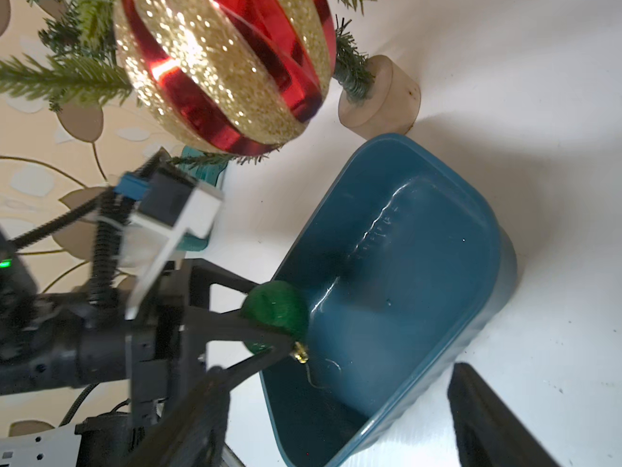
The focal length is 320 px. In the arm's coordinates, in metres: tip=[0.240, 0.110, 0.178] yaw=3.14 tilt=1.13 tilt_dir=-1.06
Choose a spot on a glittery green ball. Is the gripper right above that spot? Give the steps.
Glittery green ball: pixel (275, 311)
Going straight down, the gripper lands at: (527, 378)
Offset right in the image ≈ -0.156 m
Offset up in the image ≈ 0.045 m
Image right, in the arm's axes = (cos(yaw), sin(yaw)) = (cos(3.14), sin(3.14)) = (-1.000, 0.002)
Image up, in the arm's axes = (-sin(yaw), cos(yaw)) = (-0.002, -1.000)
Move = offset right × image right + offset up × image up = -0.156 × (-1.000, 0.002) + 0.045 × (-0.002, -1.000) = (0.156, -0.045) m
New position = tip + move = (0.240, 0.110) + (0.156, -0.045) = (0.396, 0.065) m
Distance to move = √(0.156² + (-0.045)²) = 0.162 m
Lined up (within 0.02 m)? 0.162 ≥ 0.02, so no
